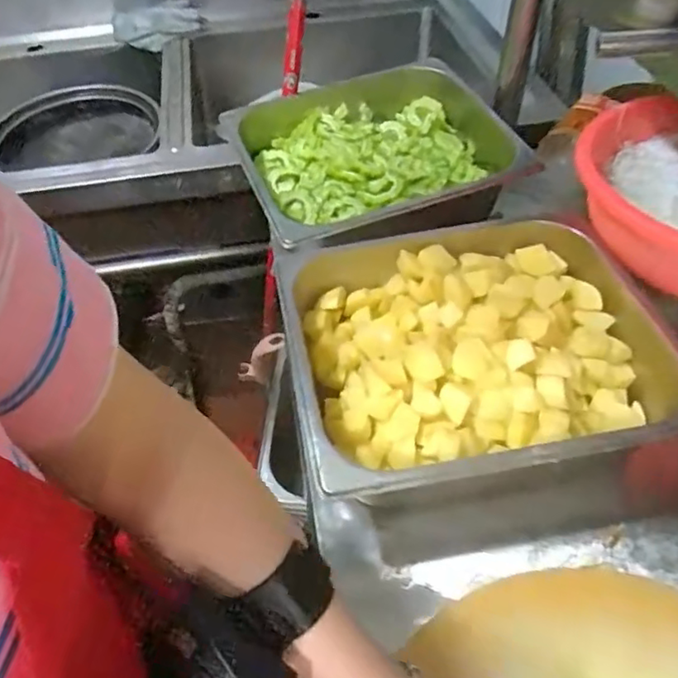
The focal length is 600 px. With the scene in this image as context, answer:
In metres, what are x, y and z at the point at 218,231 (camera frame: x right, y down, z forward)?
(-0.206, -0.184, 0.999)

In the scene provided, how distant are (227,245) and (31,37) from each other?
67.6 centimetres

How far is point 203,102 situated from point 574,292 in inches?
38.15

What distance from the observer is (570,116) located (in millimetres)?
662

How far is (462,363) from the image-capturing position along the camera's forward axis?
53.1cm

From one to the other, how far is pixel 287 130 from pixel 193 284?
61.1cm

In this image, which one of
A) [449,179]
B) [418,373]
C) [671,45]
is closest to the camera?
[671,45]

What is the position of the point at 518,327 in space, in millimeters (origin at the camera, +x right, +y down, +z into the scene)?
(154, -12, 543)

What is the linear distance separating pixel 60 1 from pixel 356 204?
3.060ft

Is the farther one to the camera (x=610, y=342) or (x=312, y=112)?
(x=312, y=112)

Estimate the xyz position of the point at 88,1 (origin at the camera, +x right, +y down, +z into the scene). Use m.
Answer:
(-0.526, -0.711, 1.164)

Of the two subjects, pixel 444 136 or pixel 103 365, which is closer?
pixel 103 365

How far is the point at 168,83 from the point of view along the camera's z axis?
123.2 cm

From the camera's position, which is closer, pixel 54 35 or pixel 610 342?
pixel 610 342

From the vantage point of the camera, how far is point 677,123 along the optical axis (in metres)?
0.584

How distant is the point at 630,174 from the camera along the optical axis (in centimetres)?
61.7

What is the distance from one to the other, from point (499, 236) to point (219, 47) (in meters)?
0.902

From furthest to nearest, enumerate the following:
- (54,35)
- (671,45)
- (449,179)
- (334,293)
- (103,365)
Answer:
1. (54,35)
2. (449,179)
3. (334,293)
4. (671,45)
5. (103,365)

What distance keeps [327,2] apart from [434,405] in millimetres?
1204

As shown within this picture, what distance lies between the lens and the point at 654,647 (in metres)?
0.420

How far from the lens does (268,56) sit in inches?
48.36

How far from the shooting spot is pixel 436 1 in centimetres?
130.6

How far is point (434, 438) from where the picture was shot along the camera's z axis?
1.675 ft
